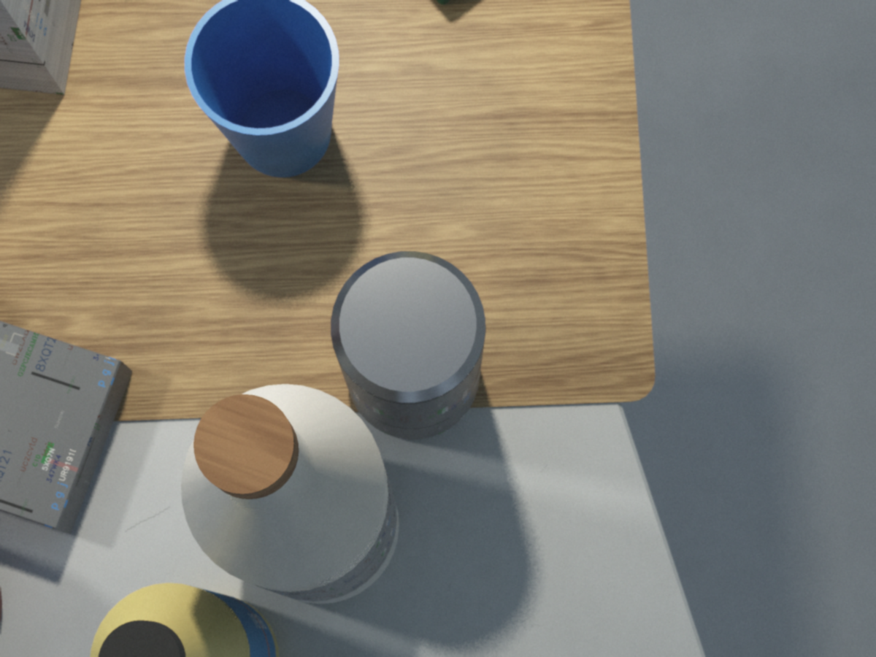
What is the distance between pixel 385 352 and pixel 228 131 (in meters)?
0.136

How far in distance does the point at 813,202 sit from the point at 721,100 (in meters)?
0.159

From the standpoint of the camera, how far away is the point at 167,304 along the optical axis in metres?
0.774

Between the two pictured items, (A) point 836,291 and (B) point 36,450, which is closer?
(B) point 36,450

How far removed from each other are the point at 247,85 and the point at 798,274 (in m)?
1.090

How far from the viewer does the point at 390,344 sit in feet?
2.115

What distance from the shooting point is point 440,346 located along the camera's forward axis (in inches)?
25.37

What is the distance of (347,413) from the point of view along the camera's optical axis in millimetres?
570

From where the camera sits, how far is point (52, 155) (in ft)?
2.593

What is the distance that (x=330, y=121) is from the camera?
0.748m

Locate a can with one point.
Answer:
(409,343)

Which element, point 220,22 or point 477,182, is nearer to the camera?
point 220,22

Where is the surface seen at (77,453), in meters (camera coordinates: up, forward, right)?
(-0.060, 0.729, -0.172)

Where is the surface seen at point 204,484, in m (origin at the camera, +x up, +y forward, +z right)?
(-0.055, 0.539, -0.082)

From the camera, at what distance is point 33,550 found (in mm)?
750

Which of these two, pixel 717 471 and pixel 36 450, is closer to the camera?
pixel 36 450

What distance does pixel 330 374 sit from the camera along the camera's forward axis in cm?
76.6

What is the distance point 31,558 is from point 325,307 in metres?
0.190
